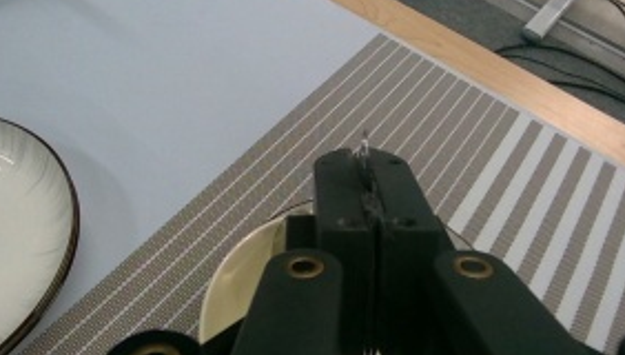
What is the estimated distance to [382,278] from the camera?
82 millimetres

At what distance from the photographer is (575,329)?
12.56 inches

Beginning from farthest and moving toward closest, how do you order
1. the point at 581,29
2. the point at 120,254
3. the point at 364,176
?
the point at 581,29 → the point at 120,254 → the point at 364,176

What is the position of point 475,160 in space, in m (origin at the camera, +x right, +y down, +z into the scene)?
(0.132, -0.014, 0.389)

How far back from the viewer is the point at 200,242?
1.055 ft

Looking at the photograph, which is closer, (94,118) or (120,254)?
(120,254)

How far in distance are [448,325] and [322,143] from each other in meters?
0.318

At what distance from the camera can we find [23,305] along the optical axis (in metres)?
0.269

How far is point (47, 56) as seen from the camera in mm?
396

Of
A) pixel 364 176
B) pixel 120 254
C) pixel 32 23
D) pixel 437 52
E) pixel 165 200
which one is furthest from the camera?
pixel 437 52

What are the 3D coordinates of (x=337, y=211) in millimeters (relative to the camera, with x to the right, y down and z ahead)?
(5, 6, 87)

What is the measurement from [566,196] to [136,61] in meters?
0.370

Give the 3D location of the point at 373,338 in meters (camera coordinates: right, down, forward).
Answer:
(0.011, 0.028, 0.084)

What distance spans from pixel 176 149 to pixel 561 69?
145.5 centimetres

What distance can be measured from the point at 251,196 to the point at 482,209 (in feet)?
0.566

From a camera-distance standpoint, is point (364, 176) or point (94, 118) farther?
point (94, 118)

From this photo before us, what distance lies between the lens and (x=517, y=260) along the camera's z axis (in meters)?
0.342

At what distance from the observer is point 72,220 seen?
0.278 metres

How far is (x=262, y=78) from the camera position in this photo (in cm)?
41.2

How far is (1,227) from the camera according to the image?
11.70 inches

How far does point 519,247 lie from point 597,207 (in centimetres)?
8.4

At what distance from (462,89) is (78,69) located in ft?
1.087

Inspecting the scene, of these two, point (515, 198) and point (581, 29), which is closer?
point (515, 198)
